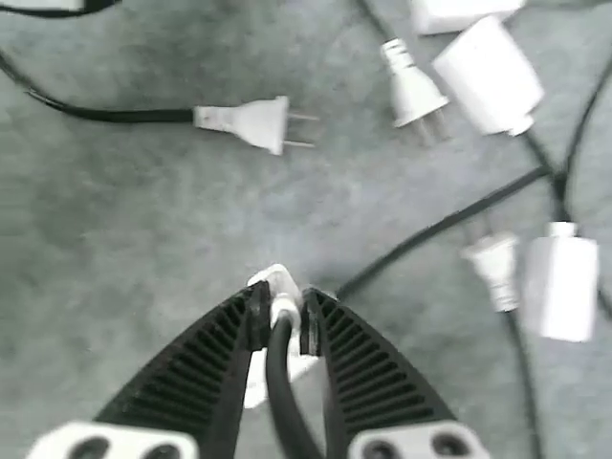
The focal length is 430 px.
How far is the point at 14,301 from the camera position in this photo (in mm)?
174

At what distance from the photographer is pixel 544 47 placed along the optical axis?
0.24 m

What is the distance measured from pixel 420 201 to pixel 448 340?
0.07 meters

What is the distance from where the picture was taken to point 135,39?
188 millimetres

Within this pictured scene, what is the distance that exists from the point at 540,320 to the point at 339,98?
14.6 centimetres

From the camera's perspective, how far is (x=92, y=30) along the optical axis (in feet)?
0.60

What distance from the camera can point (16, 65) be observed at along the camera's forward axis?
17.7cm

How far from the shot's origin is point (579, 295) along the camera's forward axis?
8.12 inches

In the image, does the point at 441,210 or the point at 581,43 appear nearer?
the point at 441,210

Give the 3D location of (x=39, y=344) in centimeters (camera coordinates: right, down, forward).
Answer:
(-11.2, 4.7, 17.6)

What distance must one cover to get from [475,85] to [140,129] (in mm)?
155

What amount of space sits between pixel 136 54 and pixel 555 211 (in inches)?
8.84

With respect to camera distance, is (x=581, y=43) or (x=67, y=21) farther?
(x=581, y=43)

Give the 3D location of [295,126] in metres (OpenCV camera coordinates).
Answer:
(-0.009, -0.049, 0.204)

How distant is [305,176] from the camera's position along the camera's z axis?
0.669 feet

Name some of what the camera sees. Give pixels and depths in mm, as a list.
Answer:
- rounded white socket block (488, 72): 206 mm

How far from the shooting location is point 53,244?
0.18m

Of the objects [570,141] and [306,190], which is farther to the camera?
[570,141]
